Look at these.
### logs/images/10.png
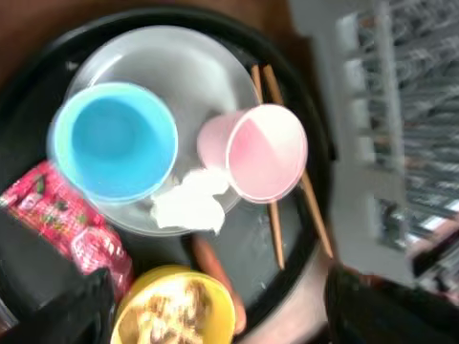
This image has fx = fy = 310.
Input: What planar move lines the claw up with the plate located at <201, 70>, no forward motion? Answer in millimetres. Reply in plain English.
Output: 19 millimeters left and 28 millimeters up, roughly.
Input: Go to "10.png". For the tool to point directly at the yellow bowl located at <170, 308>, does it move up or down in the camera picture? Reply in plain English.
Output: That's a move down.
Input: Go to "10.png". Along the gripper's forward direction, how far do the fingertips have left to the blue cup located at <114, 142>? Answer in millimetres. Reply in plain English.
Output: Around 171 millimeters to go.
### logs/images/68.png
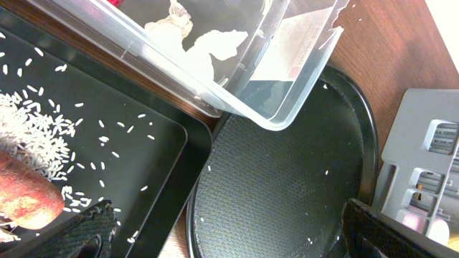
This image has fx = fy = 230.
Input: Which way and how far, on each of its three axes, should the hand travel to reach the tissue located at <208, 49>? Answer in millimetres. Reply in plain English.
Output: The fingertips need to go 20 millimeters left, 43 millimeters up and 160 millimeters forward.
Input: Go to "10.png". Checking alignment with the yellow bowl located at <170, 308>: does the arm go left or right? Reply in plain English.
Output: I'd say left.
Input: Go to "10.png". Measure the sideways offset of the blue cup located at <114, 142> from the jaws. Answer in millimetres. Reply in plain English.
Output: Probably 88 millimeters left.
